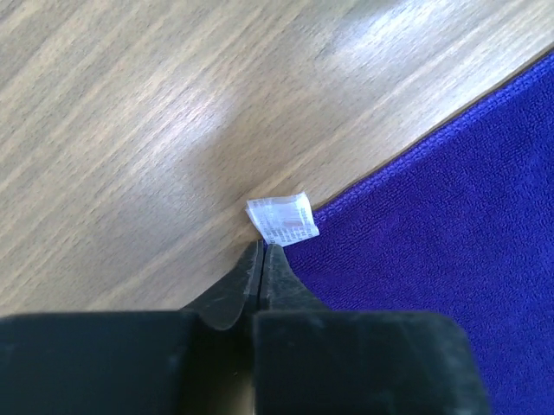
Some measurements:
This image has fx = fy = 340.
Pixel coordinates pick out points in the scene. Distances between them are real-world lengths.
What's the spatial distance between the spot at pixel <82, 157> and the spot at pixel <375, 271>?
My estimate is 13.5 cm.
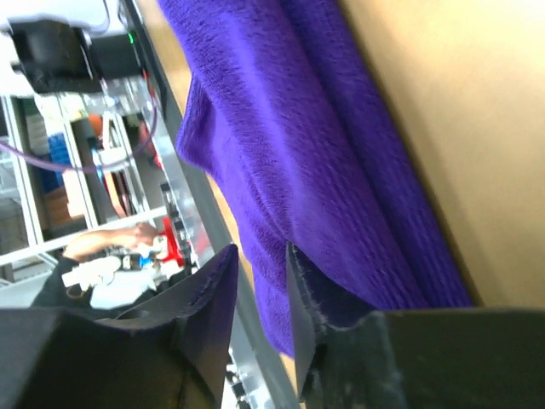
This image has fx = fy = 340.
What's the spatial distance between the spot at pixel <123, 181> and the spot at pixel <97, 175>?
My estimate is 26.1 cm.
